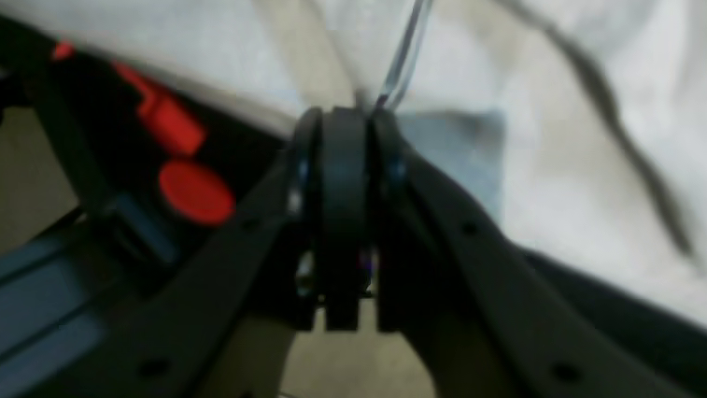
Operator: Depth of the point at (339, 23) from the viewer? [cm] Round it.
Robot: Approximately 12 centimeters
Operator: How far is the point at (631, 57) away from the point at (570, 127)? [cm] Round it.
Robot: Approximately 2 centimeters
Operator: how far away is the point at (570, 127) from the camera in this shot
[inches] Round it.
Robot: Approximately 5 inches
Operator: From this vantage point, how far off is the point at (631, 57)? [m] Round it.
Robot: Approximately 0.10 meters
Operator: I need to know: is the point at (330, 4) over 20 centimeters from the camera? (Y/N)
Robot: N
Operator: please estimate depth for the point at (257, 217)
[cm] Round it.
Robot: Approximately 9 centimeters
